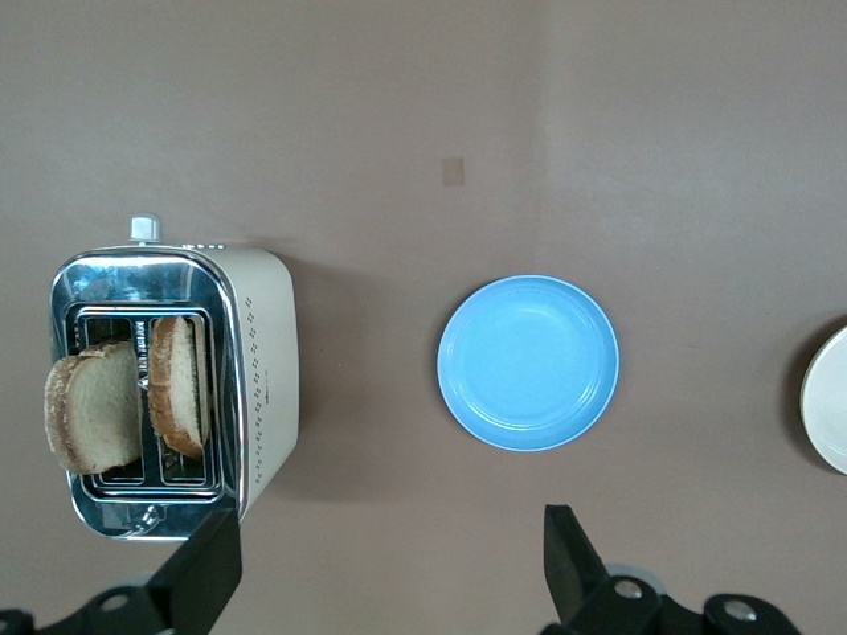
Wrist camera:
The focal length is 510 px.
Is more or less of the toaster found on the photo's left half than on its right half?
more
Turning the photo upside down by flipping it top to bottom, on which side would the toaster appear, right or left?
left
